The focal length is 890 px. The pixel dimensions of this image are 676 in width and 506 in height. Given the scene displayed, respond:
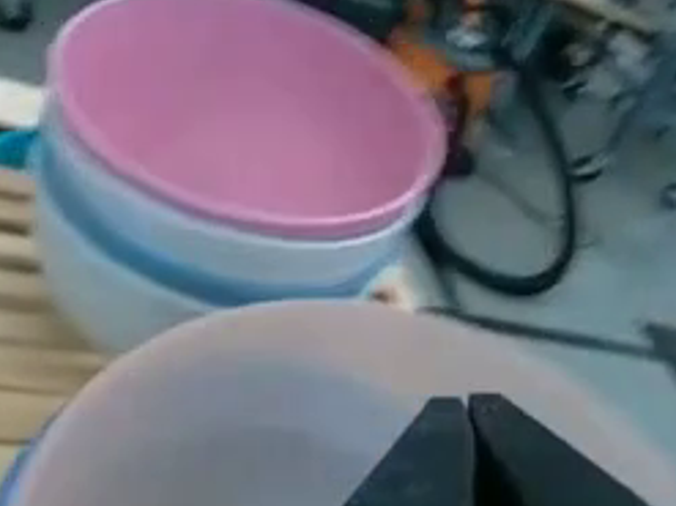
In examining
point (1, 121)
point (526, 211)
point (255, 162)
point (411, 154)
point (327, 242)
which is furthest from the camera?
point (526, 211)

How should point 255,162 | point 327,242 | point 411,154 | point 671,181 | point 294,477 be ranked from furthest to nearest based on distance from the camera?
point 671,181, point 255,162, point 411,154, point 327,242, point 294,477

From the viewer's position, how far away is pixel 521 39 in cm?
350.6

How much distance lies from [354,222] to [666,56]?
11.816ft

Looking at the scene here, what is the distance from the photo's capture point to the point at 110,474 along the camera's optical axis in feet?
0.674

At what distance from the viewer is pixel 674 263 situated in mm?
3440

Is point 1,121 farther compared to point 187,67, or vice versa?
point 1,121

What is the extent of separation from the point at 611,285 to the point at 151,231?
2947 millimetres

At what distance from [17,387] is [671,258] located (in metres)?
3.455

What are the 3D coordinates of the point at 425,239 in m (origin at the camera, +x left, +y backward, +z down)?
(-0.274, -2.747, -0.042)

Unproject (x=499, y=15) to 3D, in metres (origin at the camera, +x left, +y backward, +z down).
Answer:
(-0.621, -3.395, -0.911)

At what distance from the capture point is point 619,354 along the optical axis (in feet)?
8.936

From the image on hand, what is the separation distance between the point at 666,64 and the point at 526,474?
3832mm

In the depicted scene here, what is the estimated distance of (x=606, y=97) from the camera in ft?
14.082

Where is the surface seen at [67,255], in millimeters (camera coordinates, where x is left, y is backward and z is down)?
(98, -325, 1)

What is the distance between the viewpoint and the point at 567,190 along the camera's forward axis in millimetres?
3022

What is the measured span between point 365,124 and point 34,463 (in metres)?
0.233

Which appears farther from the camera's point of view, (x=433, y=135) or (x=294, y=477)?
(x=433, y=135)

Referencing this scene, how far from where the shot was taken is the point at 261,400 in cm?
23.4

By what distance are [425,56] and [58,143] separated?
277.9 centimetres

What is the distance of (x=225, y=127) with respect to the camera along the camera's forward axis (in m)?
0.399

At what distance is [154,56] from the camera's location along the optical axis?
0.376 m

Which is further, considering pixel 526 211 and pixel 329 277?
pixel 526 211
